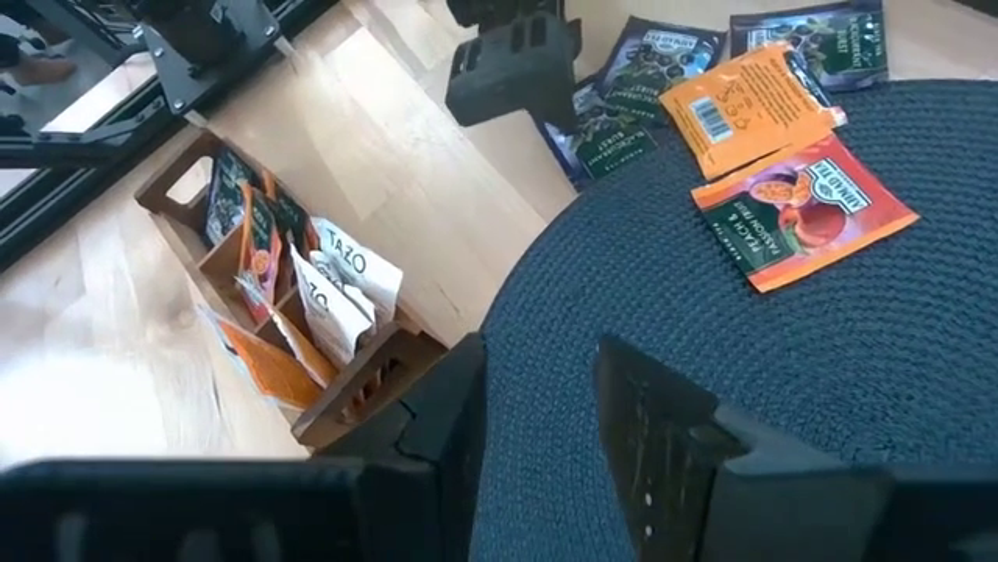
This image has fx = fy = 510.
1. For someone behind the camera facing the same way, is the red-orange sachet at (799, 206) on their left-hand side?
no
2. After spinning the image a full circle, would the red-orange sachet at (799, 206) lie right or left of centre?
right
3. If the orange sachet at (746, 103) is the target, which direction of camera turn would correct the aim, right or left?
right
